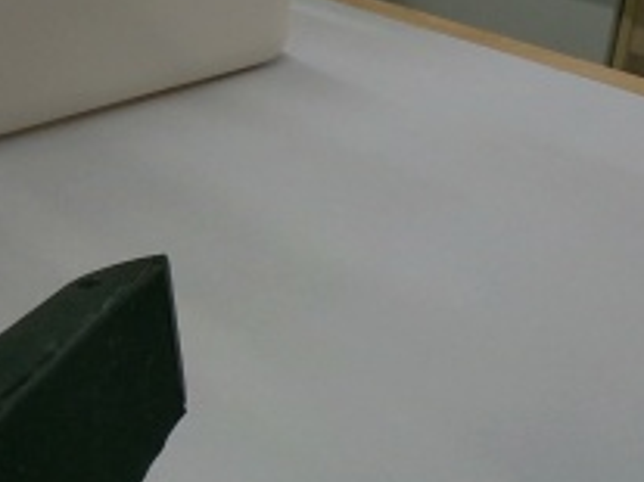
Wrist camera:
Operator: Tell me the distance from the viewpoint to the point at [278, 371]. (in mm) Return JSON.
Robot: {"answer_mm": 221}
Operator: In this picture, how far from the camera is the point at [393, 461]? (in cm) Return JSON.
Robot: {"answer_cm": 19}
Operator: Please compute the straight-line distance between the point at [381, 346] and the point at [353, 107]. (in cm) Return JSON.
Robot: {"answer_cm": 21}
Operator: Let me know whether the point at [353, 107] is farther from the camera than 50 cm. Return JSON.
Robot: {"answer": false}
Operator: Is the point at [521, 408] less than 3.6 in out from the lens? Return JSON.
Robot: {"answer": false}
